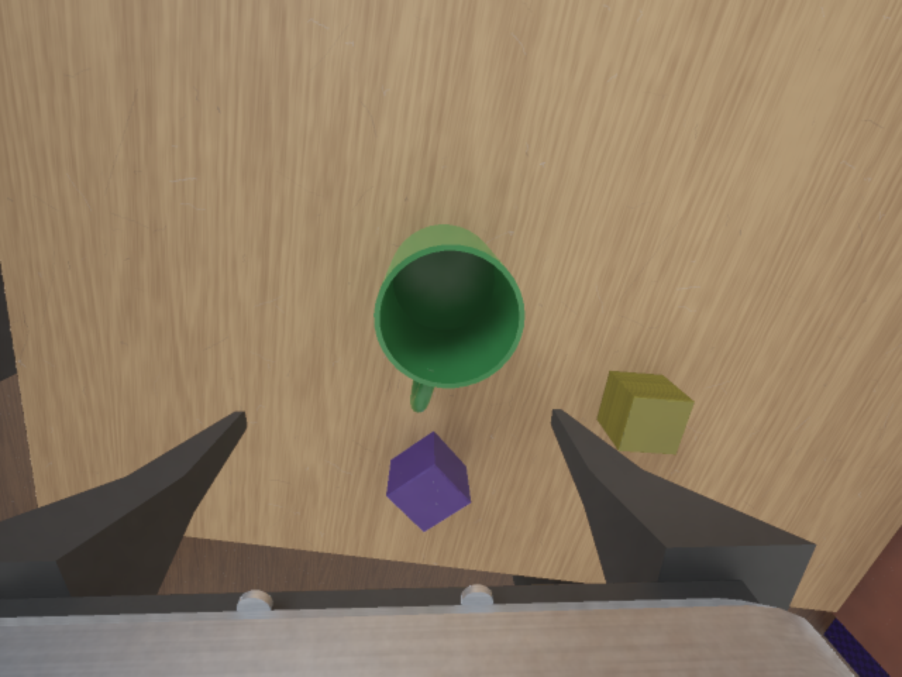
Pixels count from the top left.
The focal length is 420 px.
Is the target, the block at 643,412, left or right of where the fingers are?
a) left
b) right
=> b) right
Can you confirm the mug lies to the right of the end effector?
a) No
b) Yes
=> b) Yes
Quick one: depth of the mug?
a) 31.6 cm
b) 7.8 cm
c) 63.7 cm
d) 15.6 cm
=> a) 31.6 cm
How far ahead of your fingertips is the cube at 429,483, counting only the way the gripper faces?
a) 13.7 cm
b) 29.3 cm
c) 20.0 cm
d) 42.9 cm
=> a) 13.7 cm
